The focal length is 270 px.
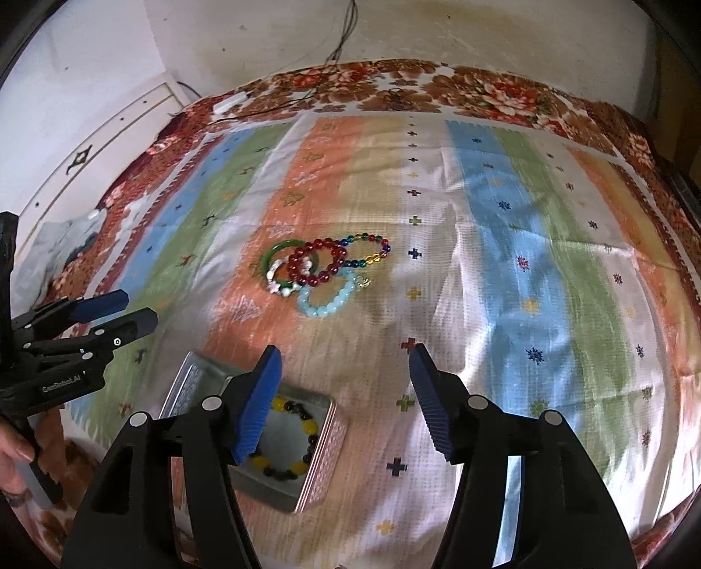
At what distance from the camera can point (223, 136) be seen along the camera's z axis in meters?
0.64

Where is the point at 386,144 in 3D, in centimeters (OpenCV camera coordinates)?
(7.1, -27.8, 47.1)

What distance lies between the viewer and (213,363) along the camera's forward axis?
20.2 cm

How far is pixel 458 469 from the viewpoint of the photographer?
0.17 metres

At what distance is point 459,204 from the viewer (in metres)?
0.35

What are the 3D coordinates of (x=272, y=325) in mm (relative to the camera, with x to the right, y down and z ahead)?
(-84, 42, 283)

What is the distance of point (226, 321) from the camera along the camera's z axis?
0.29 m

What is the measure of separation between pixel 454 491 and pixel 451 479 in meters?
0.01

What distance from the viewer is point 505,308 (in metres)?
0.26

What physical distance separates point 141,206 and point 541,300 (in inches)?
32.03

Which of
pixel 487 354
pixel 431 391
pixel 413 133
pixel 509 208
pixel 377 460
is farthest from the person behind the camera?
pixel 413 133

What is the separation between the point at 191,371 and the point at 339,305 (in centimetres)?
16.6

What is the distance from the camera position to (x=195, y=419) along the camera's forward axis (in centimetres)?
6.6

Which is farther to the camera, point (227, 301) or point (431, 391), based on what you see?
point (227, 301)

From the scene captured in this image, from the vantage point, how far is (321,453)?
5.91 inches

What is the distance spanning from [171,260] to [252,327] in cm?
21.6

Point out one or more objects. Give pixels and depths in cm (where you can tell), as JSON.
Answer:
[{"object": "metal tin", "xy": [313, 486], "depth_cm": 14.1}, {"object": "yellow-and-black bead bracelet", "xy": [285, 468]}]

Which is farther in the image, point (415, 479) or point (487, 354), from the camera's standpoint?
point (487, 354)
